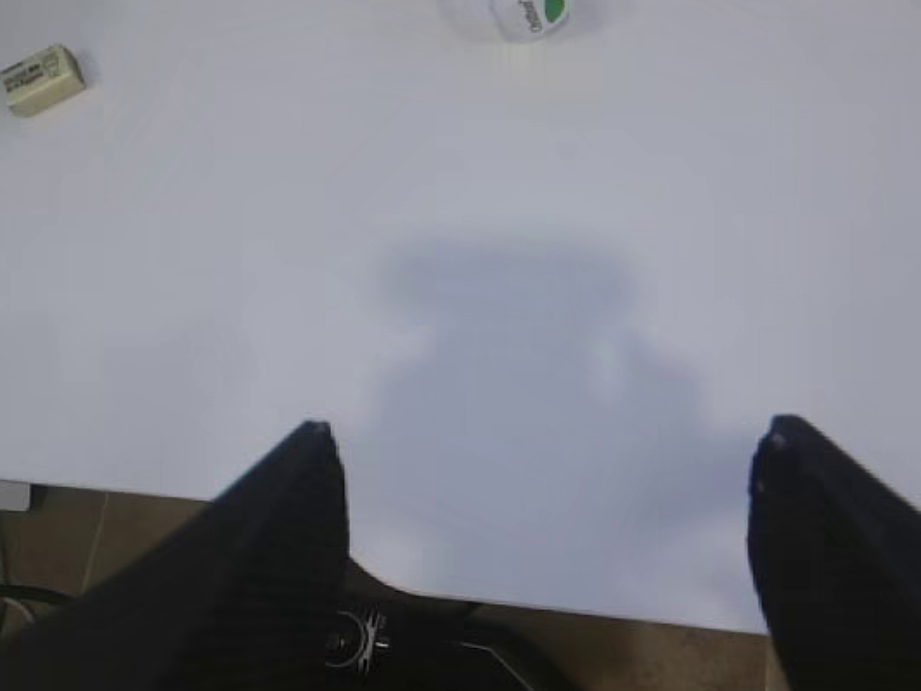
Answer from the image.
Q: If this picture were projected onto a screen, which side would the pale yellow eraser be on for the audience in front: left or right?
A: Left.
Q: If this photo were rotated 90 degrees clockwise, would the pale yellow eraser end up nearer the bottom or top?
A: Top.
